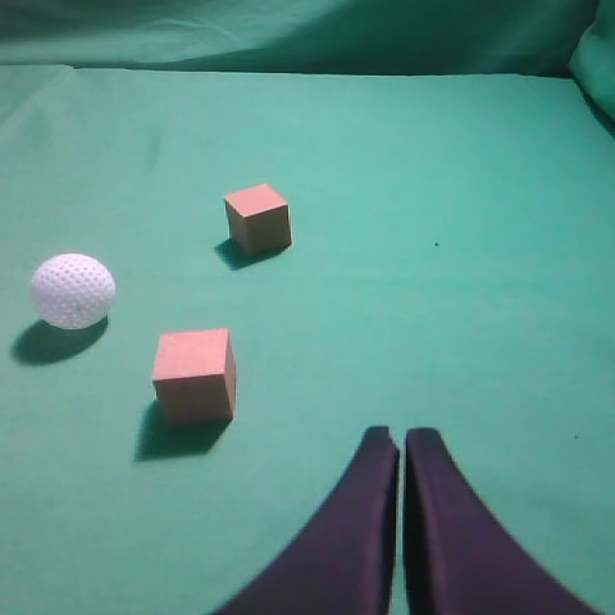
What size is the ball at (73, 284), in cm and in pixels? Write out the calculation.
True span: about 3.9 cm
Edges: (73, 254), (73, 329)
Span in the image = 329 - 254 = 75 px
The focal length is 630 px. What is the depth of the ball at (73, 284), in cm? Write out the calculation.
Depth = focal length * true span / span in the image = 630 * 3.9 / 75 = 32.8 cm
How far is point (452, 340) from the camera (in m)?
0.34
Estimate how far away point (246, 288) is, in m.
0.37
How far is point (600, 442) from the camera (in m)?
0.28
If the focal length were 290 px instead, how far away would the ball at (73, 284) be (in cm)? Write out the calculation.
Depth = focal length * true span / span in the image = 290 * 3.9 / 75 = 15.1 cm
